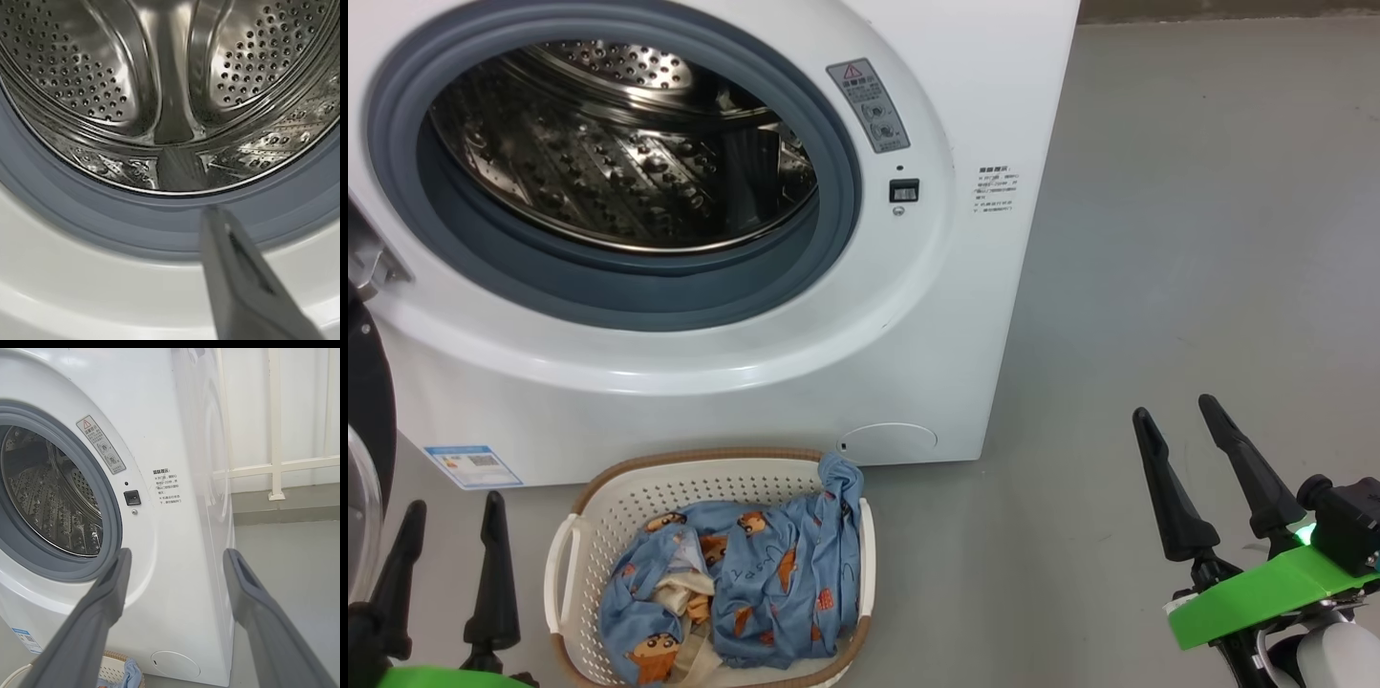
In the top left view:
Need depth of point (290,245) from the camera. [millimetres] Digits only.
396
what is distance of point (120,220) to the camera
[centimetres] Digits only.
36.4
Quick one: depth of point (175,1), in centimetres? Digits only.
57.7
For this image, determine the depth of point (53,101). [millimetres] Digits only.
603
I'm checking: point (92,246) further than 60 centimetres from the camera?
No
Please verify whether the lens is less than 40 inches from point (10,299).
Yes
